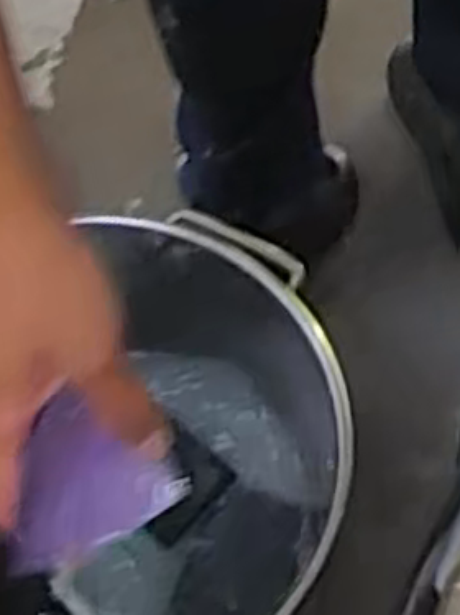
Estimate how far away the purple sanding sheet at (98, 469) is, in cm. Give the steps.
Endpoints: (67, 385), (67, 564)
Real size ≈ 7.2 cm
Size in pixels = 564 − 385 = 179 px
Focal length ≈ 1140 px
Depth = focal length × real size / size in pixels = 1140 × 7.2 / 179 = 45.9 cm
